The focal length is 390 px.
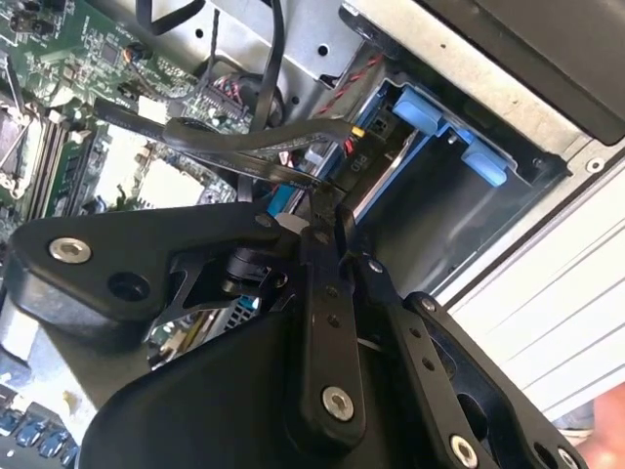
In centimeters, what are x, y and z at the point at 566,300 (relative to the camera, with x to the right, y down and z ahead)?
(22.3, 5.8, 33.4)

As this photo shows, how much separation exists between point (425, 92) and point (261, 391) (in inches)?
4.31

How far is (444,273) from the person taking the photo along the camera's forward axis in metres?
0.168

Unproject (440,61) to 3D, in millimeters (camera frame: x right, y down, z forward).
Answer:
(38, -51, 113)

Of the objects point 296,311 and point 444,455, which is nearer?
point 444,455

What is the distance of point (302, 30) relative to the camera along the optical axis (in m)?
0.179

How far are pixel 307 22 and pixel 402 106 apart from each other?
7.8 cm

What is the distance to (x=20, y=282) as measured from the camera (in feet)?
0.209

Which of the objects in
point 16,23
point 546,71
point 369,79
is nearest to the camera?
point 546,71

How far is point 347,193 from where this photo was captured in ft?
0.508

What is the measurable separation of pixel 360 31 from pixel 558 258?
0.906ft

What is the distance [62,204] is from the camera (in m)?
0.327

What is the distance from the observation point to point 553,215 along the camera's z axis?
133 millimetres

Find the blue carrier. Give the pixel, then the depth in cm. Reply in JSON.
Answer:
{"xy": [422, 107], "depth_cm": 13.1}

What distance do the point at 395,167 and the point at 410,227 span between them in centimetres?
8.4

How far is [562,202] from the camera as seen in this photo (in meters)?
0.130

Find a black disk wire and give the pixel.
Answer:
(234,147)

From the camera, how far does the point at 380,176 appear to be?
0.503 feet

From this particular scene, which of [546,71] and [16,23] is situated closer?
[546,71]
